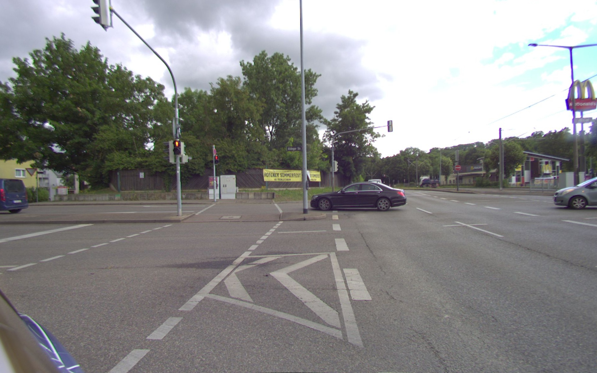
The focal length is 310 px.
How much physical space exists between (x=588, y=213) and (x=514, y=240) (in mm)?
8361

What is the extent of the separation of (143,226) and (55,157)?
21.4m

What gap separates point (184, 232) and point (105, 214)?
27.3ft

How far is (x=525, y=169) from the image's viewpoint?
73.6 m

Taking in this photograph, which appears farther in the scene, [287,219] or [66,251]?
[287,219]

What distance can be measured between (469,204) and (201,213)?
15.2 metres

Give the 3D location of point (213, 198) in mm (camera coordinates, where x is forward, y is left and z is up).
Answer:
(22096, 5744, -895)

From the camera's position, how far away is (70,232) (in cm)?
1038

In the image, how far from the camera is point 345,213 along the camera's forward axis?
1577 cm

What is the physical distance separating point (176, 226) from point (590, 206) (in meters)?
17.4

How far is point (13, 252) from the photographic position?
7303mm

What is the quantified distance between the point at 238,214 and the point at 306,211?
360 centimetres

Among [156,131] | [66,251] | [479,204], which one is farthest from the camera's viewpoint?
[156,131]

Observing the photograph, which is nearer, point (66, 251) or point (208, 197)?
point (66, 251)

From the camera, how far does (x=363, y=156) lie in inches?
1604

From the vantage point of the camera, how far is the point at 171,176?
944 inches

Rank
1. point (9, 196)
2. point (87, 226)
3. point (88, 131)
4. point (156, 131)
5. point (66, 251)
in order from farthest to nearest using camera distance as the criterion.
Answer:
point (156, 131)
point (88, 131)
point (9, 196)
point (87, 226)
point (66, 251)

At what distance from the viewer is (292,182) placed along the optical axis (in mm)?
28657

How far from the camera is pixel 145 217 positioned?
42.7 ft

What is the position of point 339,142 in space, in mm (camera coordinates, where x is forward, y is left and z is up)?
(38582, -5649, 5227)

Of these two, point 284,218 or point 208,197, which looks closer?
point 284,218

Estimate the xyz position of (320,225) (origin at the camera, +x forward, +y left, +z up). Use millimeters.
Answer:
(11263, -978, -1427)

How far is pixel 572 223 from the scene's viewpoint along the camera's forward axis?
31.7 feet
